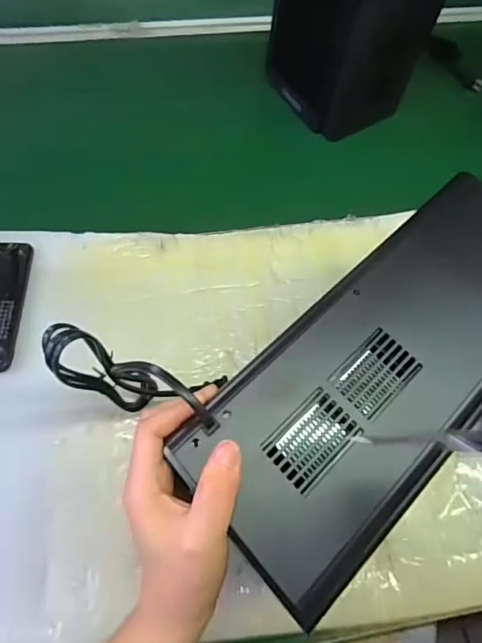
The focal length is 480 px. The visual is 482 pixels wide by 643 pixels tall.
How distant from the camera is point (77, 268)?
0.564 metres

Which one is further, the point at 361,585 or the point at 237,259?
the point at 237,259

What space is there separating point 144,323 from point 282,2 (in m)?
0.478

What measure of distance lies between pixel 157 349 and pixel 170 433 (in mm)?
226

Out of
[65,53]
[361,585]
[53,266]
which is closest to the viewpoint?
[361,585]

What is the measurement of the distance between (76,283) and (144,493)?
31.7cm

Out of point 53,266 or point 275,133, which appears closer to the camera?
point 53,266

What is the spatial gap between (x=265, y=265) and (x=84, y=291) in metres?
0.220

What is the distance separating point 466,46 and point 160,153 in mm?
557

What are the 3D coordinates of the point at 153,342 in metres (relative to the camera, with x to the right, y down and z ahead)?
(-0.099, 0.022, 0.547)

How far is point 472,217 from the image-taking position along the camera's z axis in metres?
0.402

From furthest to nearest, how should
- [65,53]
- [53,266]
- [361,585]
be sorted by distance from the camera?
[65,53], [53,266], [361,585]

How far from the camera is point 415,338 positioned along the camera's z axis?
36.0 centimetres

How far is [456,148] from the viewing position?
2.324 feet

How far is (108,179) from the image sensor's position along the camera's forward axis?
81.1cm

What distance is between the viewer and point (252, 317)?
22.45 inches

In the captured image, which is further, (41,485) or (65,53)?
(65,53)

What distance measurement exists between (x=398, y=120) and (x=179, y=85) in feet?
1.249

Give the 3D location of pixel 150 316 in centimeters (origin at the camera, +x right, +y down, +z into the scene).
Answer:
(-10.5, -0.8, 56.0)

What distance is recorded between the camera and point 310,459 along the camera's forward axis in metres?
0.323

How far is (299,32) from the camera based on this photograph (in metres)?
0.624

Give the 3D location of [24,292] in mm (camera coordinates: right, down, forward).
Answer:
(-250, -35, 548)

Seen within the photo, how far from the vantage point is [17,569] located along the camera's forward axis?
46.3cm
